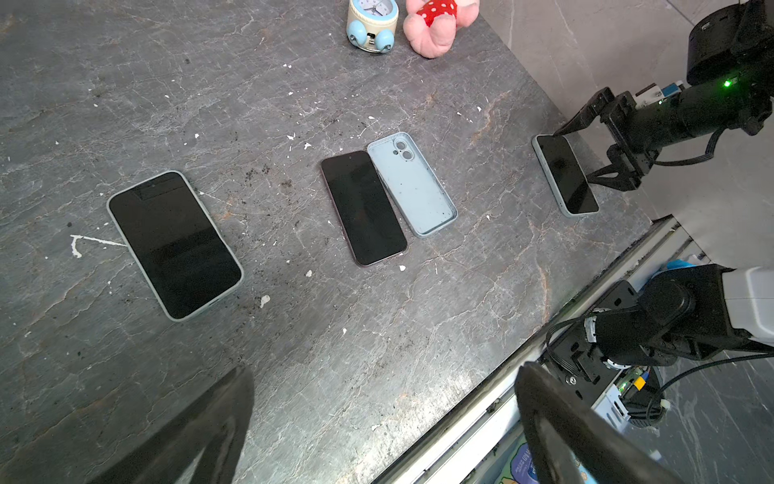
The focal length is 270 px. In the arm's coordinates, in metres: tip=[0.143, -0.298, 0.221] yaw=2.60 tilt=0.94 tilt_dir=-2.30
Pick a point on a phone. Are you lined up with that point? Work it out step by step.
Phone: at (186, 261)
Spot straight below the gripper: (333, 377)
Offset right in the image ≈ -0.155 m
Offset up in the image ≈ 0.102 m
Image right, in the arm's axes = (cos(yaw), sin(yaw)) = (cos(2.60), sin(2.60)) = (-0.857, 0.516)
Image up, in the arm's axes = (-sin(yaw), cos(yaw)) = (-0.516, -0.857)
Move = offset right × image right + offset up × image up = -0.155 × (-0.857, 0.516) + 0.102 × (-0.516, -0.857) = (0.080, -0.167) m
New position = tip + move = (0.143, -0.298) + (0.080, -0.167) = (0.223, -0.465) m
Distance to move = √(0.080² + (-0.167)²) = 0.185 m
Lined up (within 0.02 m)? 0.185 ≥ 0.02, so no
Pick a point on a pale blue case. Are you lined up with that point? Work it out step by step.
Pale blue case: at (415, 188)
Spot straight below the gripper: (333, 377)
Offset right in the image ≈ 0.099 m
Offset up in the image ≈ 0.224 m
Image right, in the arm's axes = (cos(yaw), sin(yaw)) = (cos(2.60), sin(2.60)) = (-0.857, 0.516)
Image up, in the arm's axes = (-sin(yaw), cos(yaw)) = (-0.516, -0.857)
Move = offset right × image right + offset up × image up = 0.099 × (-0.857, 0.516) + 0.224 × (-0.516, -0.857) = (-0.200, -0.141) m
New position = tip + move = (0.143, -0.298) + (-0.200, -0.141) = (-0.057, -0.439) m
Distance to move = √((-0.200)² + (-0.141)²) = 0.245 m
Lined up (within 0.02 m)? 0.245 ≥ 0.02, so no
